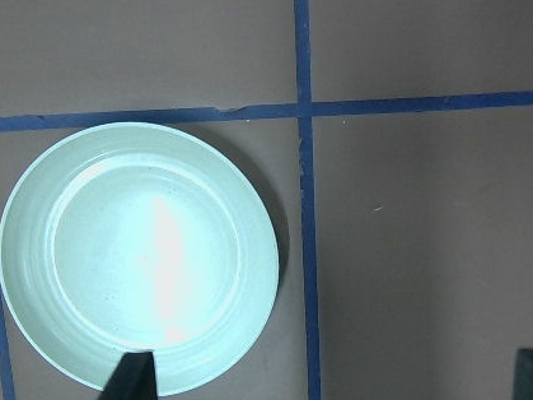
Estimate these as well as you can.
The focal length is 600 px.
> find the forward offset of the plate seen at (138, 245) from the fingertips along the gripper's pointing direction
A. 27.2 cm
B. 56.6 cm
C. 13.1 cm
A
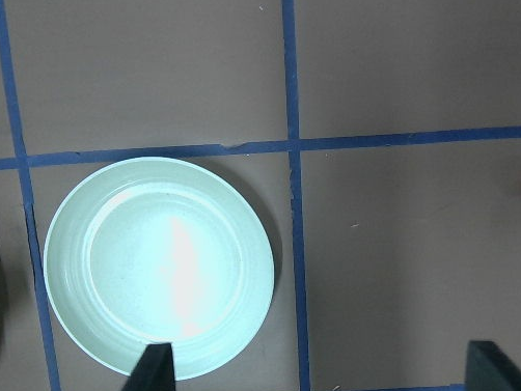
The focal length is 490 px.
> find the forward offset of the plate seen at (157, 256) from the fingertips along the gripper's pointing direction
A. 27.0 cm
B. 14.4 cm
A
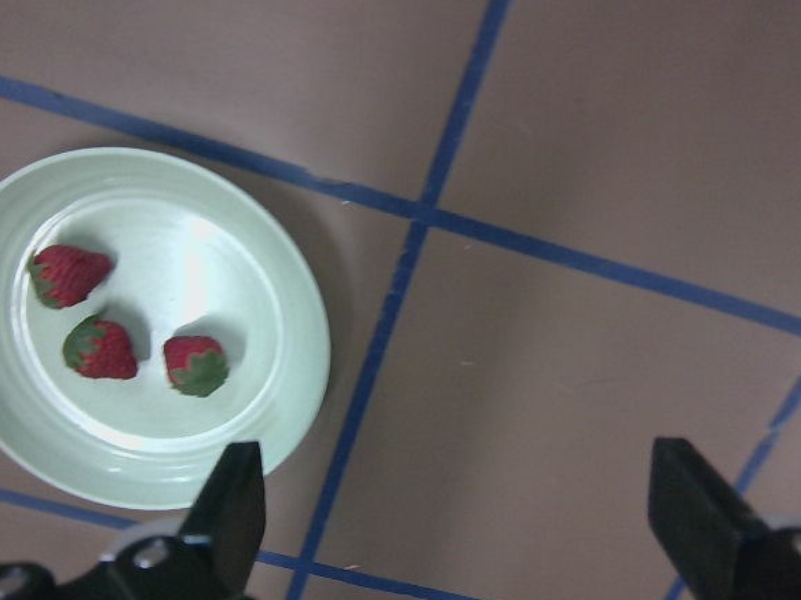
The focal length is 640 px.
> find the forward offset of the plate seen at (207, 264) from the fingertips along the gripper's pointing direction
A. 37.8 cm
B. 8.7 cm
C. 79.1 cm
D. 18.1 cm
D
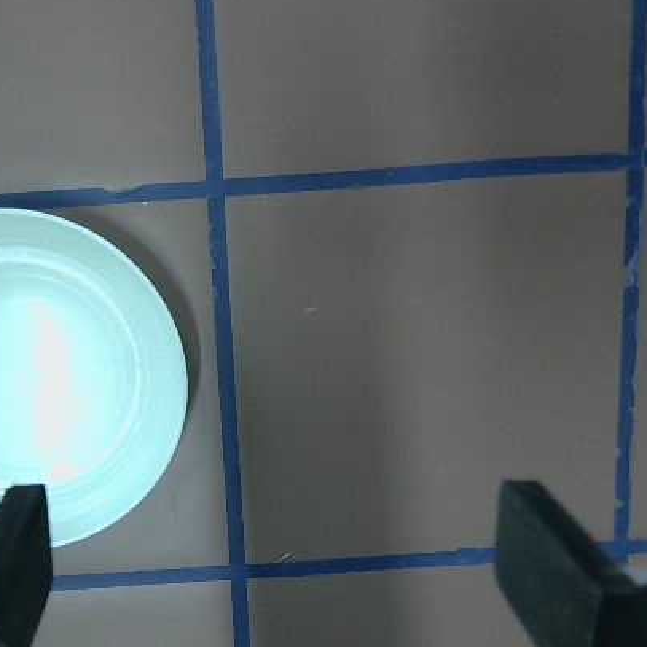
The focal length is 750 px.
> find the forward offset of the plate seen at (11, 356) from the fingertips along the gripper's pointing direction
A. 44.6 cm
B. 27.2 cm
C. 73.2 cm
B
